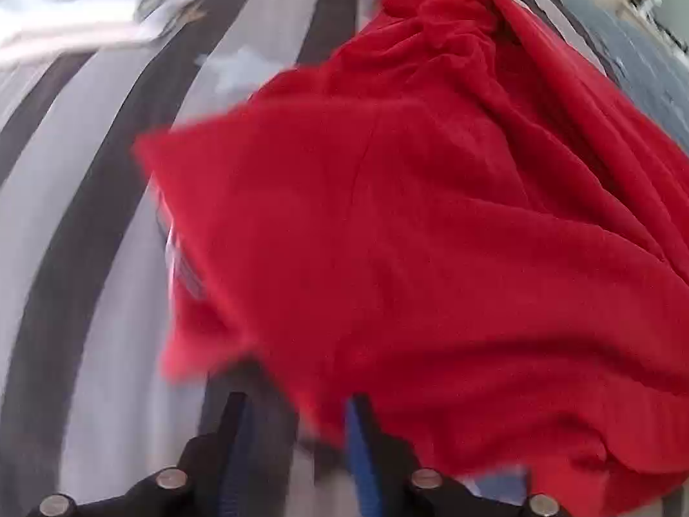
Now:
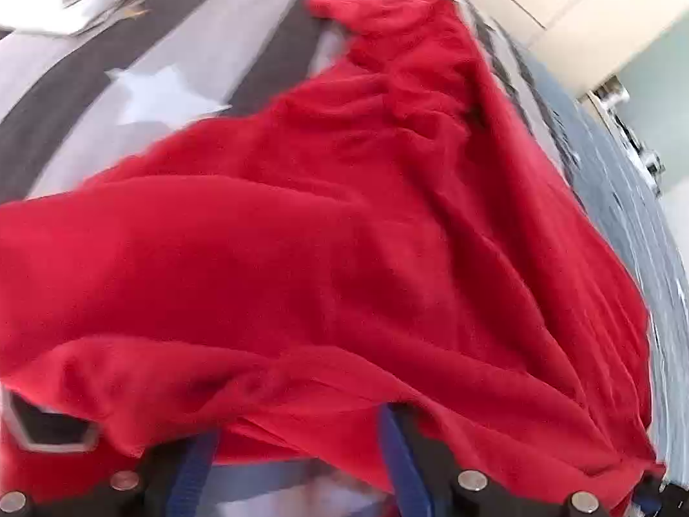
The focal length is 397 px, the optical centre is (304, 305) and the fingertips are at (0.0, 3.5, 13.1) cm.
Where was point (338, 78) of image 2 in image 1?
[380, 29]
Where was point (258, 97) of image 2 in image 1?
[321, 55]
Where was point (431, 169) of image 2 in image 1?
[472, 79]
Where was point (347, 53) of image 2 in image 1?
[382, 9]
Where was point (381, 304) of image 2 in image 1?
[455, 179]
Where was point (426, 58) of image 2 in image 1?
out of view
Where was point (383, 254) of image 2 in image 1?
[447, 137]
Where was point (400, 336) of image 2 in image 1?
[476, 201]
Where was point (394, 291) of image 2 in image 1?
[464, 165]
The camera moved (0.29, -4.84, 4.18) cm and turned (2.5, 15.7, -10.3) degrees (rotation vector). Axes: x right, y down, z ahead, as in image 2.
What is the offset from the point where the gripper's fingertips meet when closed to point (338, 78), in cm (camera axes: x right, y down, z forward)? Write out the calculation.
Same point in image 1: (380, 29)
Lens distortion: too large to triangulate
Depth by eye ≈ 22.8 cm
Right of the camera ≈ 2.2 cm
Down from the camera ≈ -14.7 cm
Offset = (right, down, depth) - fingertips = (2.2, -14.7, 22.8) - (0.0, 3.5, 13.1) = (2.2, -18.2, 9.7) cm
Would the fingertips close on that exact spot? no
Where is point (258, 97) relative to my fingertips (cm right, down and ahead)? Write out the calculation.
Same point in image 1: (321, 55)
Lens distortion: too large to triangulate
Depth by eye ≈ 21.7 cm
Right of the camera ≈ -2.8 cm
Down from the camera ≈ -12.7 cm
Offset = (right, down, depth) - fingertips = (-2.8, -12.7, 21.7) - (0.0, 3.5, 13.1) = (-2.8, -16.2, 8.6) cm
Would the fingertips close on that exact spot? no
